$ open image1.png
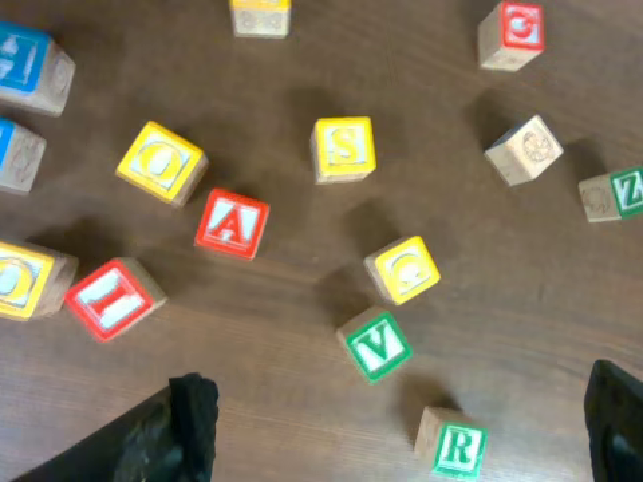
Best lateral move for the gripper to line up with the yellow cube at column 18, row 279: left.
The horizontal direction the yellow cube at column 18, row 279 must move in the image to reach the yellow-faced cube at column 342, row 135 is right.
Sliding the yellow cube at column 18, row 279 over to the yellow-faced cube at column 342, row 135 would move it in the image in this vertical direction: up.
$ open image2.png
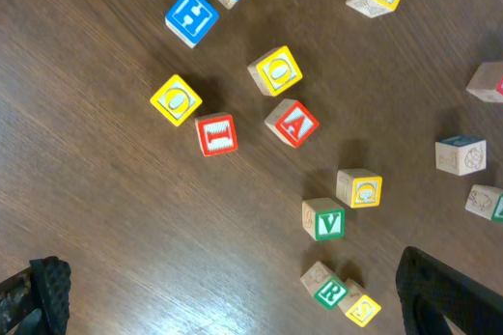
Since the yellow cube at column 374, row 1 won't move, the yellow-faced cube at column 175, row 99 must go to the right in the image to meet it.
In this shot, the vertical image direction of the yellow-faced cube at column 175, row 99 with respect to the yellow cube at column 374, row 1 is down.
